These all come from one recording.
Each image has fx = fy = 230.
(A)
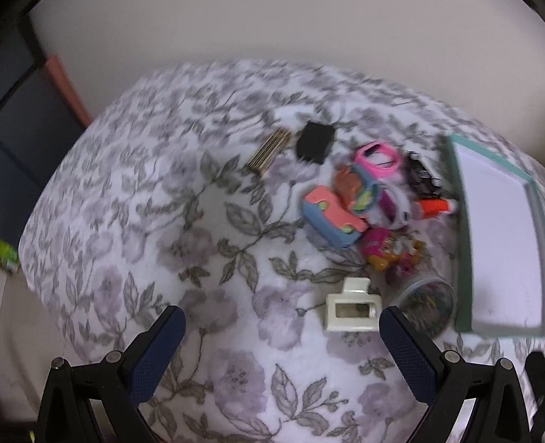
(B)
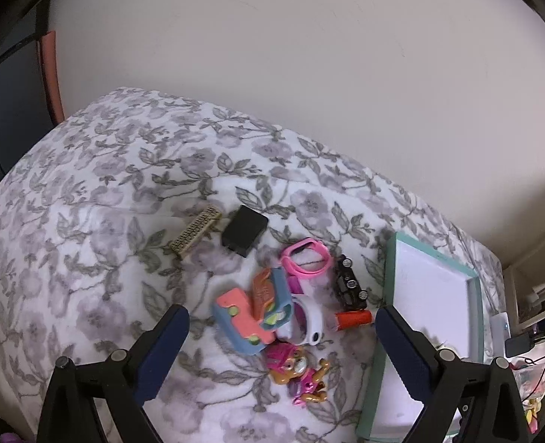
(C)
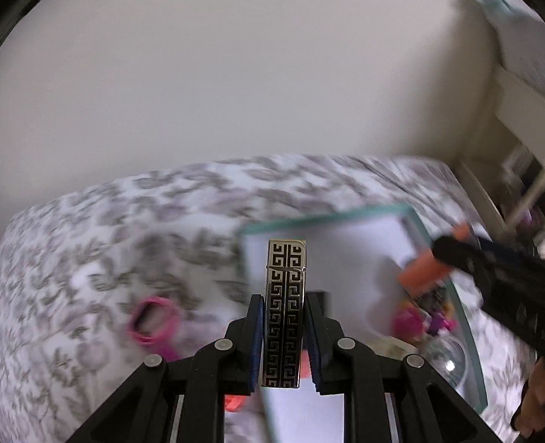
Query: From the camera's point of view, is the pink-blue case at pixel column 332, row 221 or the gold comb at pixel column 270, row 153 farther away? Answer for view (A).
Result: The gold comb sits farther back.
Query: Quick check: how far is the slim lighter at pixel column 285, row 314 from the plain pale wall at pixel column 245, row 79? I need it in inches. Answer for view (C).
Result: 13.1 inches or so.
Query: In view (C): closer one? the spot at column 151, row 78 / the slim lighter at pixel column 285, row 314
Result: The slim lighter at pixel column 285, row 314.
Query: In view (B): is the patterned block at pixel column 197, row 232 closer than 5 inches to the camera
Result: No.
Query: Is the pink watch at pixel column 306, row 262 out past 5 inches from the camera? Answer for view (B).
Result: Yes.
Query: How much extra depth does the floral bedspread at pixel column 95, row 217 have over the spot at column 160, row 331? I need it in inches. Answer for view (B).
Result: About 6.8 inches.
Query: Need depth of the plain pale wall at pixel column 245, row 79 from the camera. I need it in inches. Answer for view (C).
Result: 11.9 inches.
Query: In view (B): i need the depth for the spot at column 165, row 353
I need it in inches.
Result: That's 3.0 inches.
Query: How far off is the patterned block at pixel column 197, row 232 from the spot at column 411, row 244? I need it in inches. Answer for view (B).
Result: Approximately 12.3 inches.
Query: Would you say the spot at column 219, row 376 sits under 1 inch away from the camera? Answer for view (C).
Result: No.
